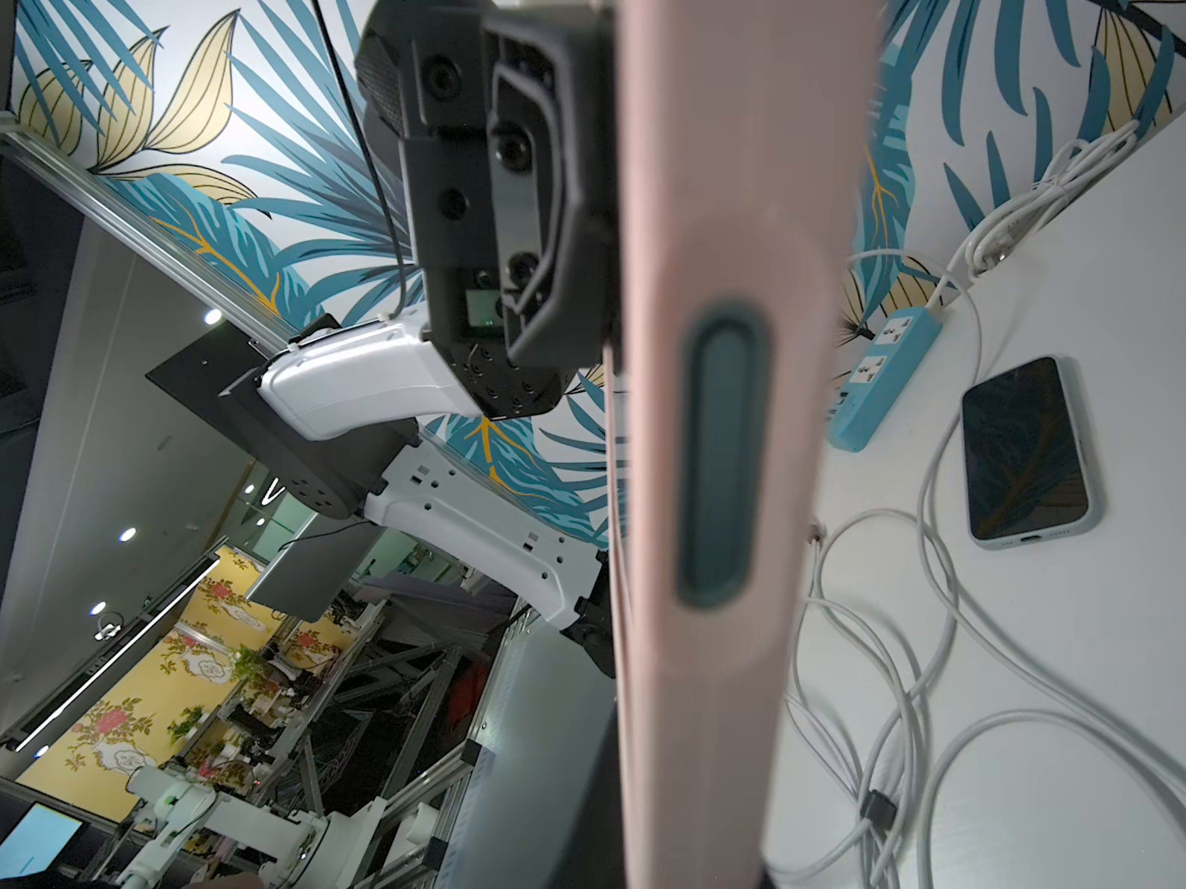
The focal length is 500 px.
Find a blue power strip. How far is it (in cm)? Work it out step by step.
Position in the image: (902, 341)
Endpoints: (834, 447), (924, 308)
Apparent span = √((924 − 834)² + (447 − 308)²) = 166 px
Actual span ≈ 16.4 cm
Depth = focal length × actual span / apparent span = 500 × 16.4 / 166 = 49.4 cm
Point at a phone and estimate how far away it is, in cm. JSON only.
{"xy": [1032, 500], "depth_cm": 33.4}
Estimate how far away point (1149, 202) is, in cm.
41.4
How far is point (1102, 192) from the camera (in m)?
0.463
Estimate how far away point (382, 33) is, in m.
0.143
